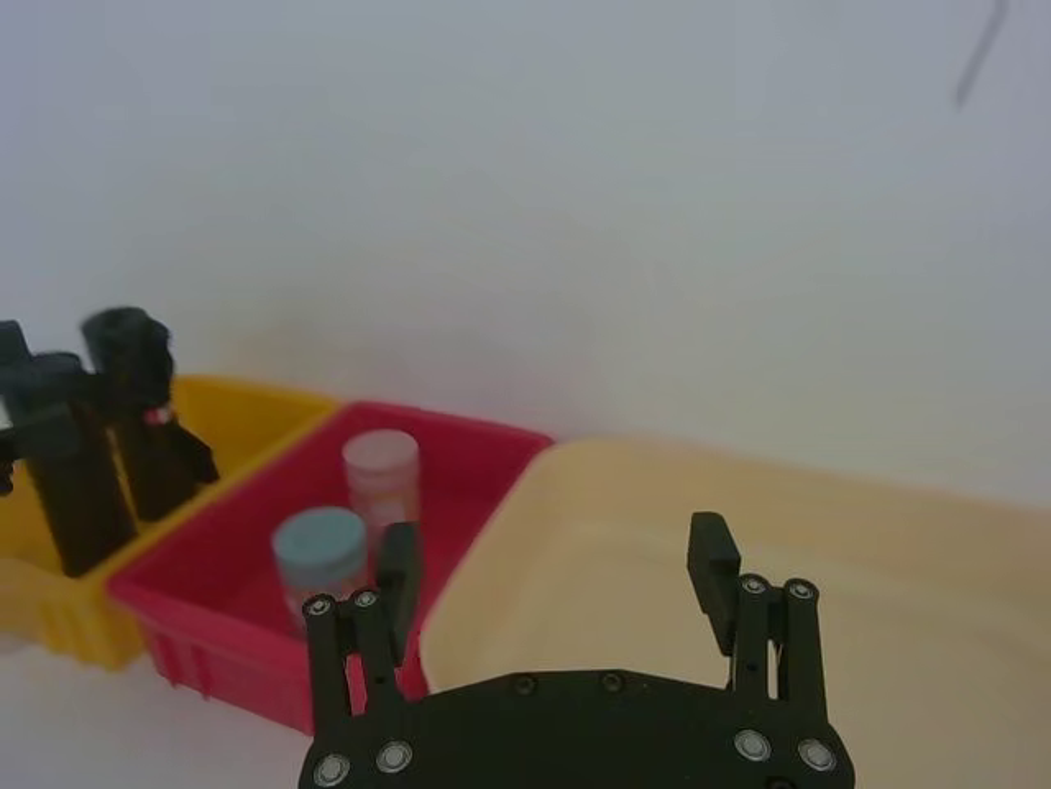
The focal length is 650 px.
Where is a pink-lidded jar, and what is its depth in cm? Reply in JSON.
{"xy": [381, 459], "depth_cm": 43.1}
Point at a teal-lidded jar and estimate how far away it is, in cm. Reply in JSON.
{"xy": [322, 543], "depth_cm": 34.9}
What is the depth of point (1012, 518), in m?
0.38
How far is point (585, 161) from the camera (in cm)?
40.6
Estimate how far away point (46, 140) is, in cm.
56.2
